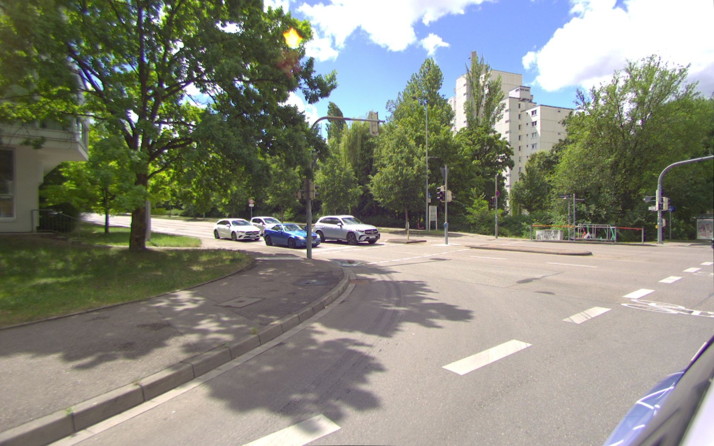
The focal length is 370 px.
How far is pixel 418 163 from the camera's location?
28.5 metres

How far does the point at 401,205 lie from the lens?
32.6m

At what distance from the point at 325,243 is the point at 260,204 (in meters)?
36.1

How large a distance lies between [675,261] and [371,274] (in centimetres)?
1140

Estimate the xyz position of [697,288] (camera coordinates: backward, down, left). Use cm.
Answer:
(-837, 151, -782)

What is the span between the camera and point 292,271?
32.4ft

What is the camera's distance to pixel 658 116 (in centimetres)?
3069

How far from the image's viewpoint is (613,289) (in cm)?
808

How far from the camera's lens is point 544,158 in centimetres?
4915

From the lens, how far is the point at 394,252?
1651 centimetres

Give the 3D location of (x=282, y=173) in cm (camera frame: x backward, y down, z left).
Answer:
(-4231, -495, 803)

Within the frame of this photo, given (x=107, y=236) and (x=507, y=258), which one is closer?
(x=507, y=258)

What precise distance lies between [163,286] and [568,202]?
36.5 metres

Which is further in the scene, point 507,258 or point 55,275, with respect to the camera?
point 507,258

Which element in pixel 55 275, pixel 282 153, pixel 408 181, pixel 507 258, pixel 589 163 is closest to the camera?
pixel 55 275

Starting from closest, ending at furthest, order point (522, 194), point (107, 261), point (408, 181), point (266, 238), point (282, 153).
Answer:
point (107, 261), point (282, 153), point (266, 238), point (408, 181), point (522, 194)

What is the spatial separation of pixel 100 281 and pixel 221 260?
3.69m

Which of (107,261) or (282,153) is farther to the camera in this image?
(282,153)

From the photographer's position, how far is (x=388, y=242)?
2137cm

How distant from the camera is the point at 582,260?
42.5ft

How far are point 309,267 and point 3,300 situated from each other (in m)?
6.48

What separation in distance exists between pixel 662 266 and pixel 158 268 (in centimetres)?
1491

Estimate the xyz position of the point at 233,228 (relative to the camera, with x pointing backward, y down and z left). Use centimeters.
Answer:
(-2438, 62, 786)
